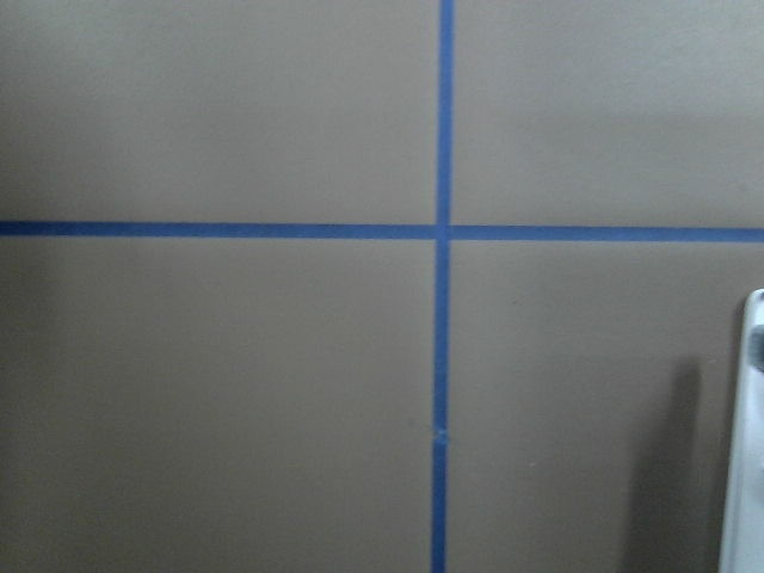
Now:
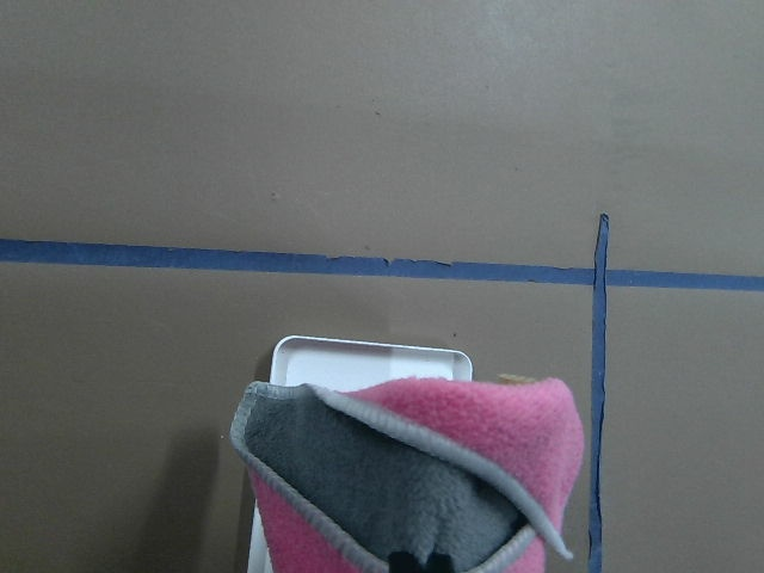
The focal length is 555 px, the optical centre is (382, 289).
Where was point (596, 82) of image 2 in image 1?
out of view
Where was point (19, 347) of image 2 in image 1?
[584, 296]
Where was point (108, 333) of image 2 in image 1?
[636, 287]
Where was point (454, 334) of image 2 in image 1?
out of view
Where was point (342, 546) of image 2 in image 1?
out of view
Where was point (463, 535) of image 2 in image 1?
out of view
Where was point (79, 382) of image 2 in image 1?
[619, 320]
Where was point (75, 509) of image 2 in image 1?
[617, 404]
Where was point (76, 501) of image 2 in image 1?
[617, 399]
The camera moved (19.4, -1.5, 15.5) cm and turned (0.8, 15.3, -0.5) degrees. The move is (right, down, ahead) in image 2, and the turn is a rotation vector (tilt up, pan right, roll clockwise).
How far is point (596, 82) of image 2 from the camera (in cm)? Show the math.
In image 1: out of view, so can't triangulate
Depth by eye ≈ 33.3 cm
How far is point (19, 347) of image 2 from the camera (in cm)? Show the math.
In image 1: (584, 296)
Lens distortion: small
With the camera's turn undone = (584, 296) rotated by (-0.8, -15.3, 0.5) degrees = (428, 304)
Shift in x = 428 - 19 = 409 px
Pixels from centre = 428 - 382 = 46 px
Depth = (focal length · move right - pixels from centre · move ahead) / shift = (555 · 19.4 - 46 · 15.5) / 409 = (10767 - 713) / 409 = 10054 / 409 = 24.6 cm
